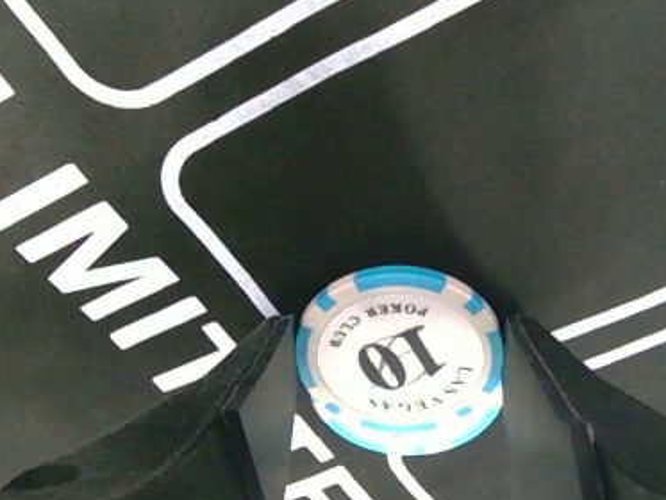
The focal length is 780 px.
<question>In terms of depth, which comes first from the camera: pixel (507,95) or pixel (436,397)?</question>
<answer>pixel (507,95)</answer>
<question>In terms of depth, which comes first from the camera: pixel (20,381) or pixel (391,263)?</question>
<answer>pixel (391,263)</answer>
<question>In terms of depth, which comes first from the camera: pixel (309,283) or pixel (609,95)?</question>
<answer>pixel (609,95)</answer>
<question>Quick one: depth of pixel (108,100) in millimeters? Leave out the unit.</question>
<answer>130</answer>
